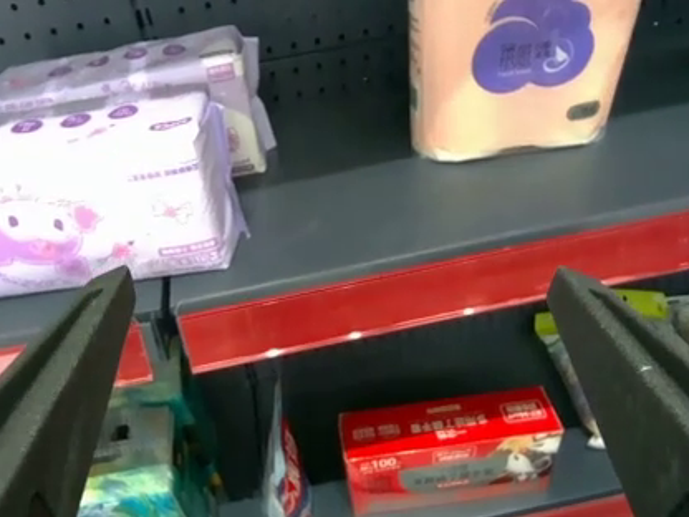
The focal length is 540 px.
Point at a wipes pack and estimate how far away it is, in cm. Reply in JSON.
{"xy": [48, 196], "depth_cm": 34.8}
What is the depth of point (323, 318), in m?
0.366
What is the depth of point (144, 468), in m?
0.549
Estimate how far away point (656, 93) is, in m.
0.504
